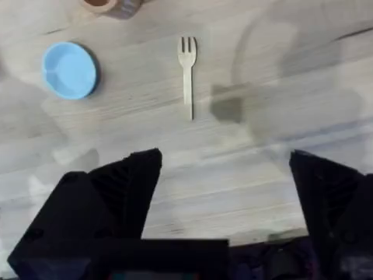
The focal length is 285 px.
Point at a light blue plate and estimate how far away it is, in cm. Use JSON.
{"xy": [69, 71], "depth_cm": 40.5}
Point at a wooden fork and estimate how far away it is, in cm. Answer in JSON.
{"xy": [187, 74], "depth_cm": 38.8}
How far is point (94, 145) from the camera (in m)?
0.437
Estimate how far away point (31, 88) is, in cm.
42.2
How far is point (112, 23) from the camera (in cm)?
38.5
